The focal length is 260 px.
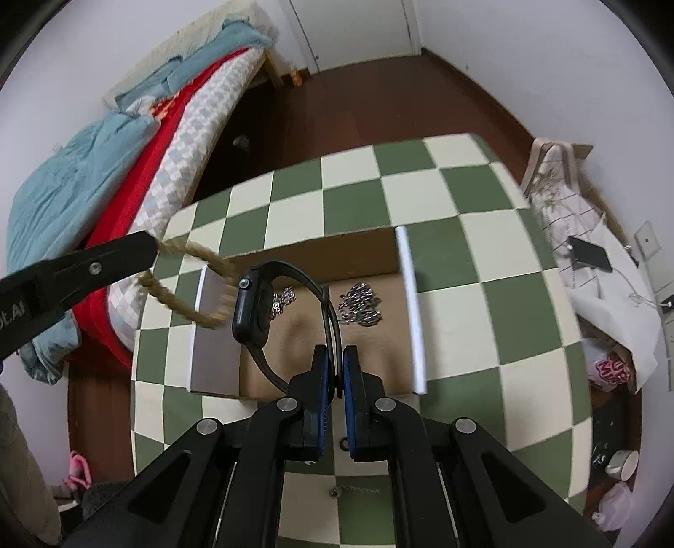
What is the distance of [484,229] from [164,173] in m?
0.673

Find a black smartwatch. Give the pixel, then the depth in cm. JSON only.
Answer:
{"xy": [253, 308], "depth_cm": 12.0}

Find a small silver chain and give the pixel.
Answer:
(354, 489)

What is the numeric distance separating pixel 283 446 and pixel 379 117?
1351 millimetres

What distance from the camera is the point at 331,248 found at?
211 millimetres

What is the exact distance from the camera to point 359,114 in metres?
1.124

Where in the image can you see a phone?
(590, 255)

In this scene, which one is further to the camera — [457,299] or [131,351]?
[131,351]

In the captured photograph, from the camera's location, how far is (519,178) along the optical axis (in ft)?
2.458

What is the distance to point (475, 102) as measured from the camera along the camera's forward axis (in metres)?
0.984

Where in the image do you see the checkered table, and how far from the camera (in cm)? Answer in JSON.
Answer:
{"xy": [464, 236], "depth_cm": 24.3}

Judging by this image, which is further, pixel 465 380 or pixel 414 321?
pixel 465 380

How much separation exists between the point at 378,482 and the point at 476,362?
0.439ft

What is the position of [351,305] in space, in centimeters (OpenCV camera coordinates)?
(1.5, 1.8, 24.2)

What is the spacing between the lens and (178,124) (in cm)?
59.9

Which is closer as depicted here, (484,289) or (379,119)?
(484,289)

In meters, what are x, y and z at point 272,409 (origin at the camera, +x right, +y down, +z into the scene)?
(-0.020, 0.039, 0.075)

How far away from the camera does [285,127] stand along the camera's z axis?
1.240 metres

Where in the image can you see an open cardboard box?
(405, 304)

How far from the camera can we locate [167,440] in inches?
9.22

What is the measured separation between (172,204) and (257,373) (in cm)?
45.9

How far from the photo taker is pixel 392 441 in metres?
0.065
